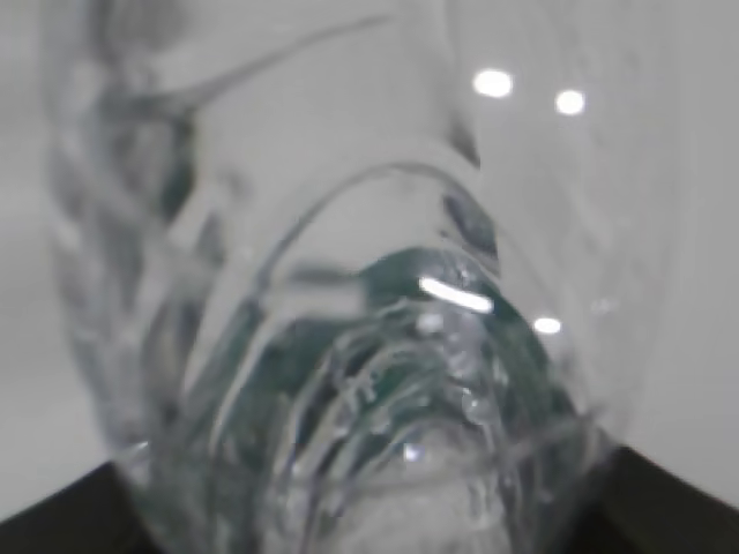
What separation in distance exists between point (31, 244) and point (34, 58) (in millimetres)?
80

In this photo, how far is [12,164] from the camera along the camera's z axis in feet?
0.791

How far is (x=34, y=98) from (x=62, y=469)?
6.76 inches

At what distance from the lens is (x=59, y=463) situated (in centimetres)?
27.1

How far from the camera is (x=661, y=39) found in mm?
367

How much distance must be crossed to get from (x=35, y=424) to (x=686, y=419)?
1.303 ft

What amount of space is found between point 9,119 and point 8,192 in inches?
1.19

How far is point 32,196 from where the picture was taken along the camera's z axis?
9.82 inches

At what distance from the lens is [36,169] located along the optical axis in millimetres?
250

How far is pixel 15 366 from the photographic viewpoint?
24.9 cm

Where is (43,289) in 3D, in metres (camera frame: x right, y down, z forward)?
(-0.147, 0.015, 0.256)

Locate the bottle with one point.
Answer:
(346, 323)

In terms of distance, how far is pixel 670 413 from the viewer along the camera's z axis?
0.401m

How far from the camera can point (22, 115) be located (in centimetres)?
24.3

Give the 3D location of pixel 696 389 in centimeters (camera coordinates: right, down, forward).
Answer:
(22.2, 9.1, 39.0)
